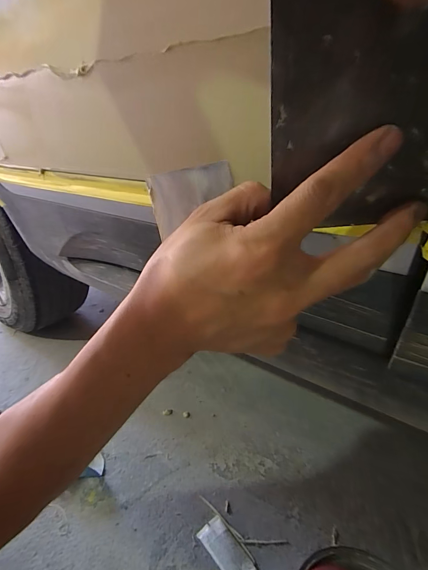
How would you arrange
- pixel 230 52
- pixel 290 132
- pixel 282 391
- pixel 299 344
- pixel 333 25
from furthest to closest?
pixel 282 391, pixel 299 344, pixel 230 52, pixel 290 132, pixel 333 25

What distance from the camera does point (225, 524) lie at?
18.93 inches

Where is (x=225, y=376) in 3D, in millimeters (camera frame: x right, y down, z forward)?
(27, 243, 784)

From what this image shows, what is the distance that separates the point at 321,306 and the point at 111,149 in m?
0.25

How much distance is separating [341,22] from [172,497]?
63.8 cm

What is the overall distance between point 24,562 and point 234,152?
659mm

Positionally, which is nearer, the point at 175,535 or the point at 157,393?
the point at 175,535

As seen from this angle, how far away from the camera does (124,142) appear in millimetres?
300

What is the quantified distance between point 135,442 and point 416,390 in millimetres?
546

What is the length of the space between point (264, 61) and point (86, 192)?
24.6 centimetres

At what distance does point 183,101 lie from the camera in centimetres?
24.1

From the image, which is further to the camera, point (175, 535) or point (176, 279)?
point (175, 535)

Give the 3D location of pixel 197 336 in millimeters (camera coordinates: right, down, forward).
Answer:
(-11, 32, 183)

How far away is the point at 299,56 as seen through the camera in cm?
15.6

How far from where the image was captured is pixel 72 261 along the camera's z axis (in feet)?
1.81

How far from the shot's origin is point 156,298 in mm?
179

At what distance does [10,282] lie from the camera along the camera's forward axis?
0.75 m

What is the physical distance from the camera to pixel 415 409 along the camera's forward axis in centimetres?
28.0

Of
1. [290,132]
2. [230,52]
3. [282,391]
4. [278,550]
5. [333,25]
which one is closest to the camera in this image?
[333,25]

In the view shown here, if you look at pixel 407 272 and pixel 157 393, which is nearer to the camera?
pixel 407 272

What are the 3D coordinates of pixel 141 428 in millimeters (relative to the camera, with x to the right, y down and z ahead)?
(-163, 322, 654)

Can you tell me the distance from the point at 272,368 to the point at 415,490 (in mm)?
363

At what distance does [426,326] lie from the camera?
200 millimetres
